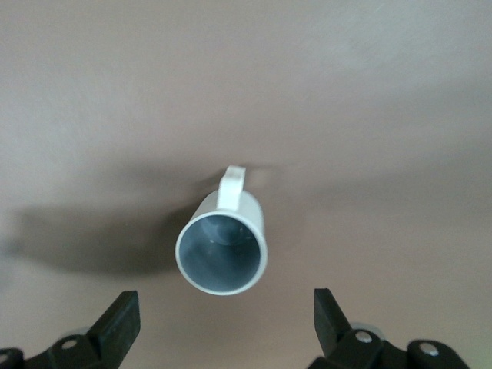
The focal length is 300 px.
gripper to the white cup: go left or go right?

left

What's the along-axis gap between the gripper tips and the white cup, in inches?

6.7 inches

